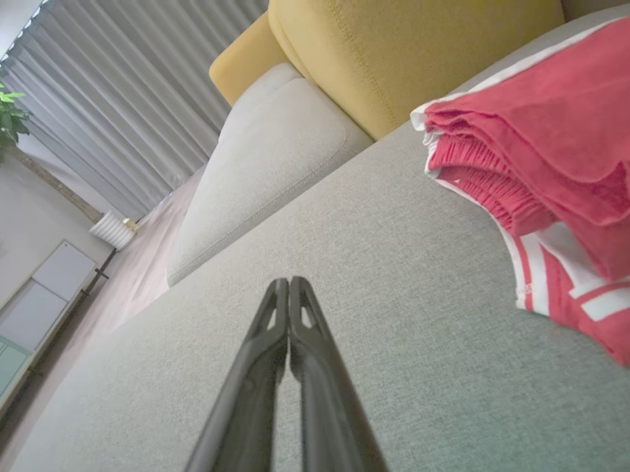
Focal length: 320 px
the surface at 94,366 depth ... 48 cm.
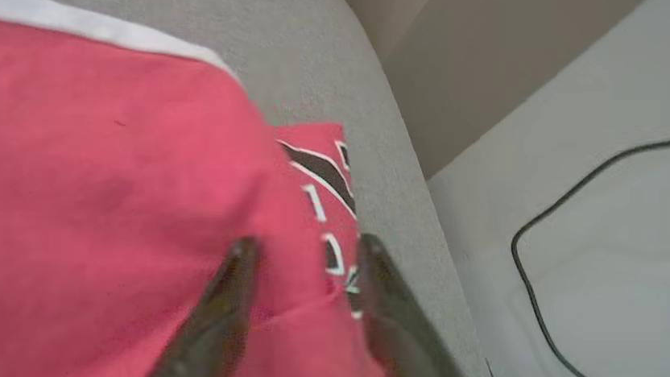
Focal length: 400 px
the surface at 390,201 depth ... 24 cm.
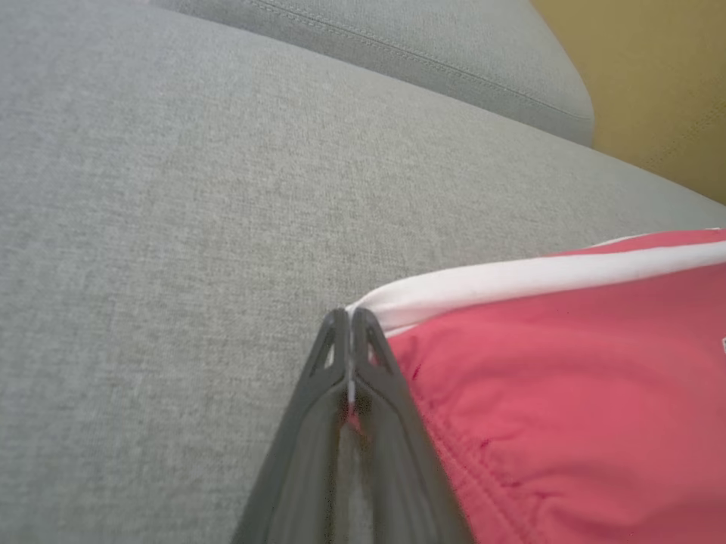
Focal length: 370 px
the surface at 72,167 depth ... 12 cm.
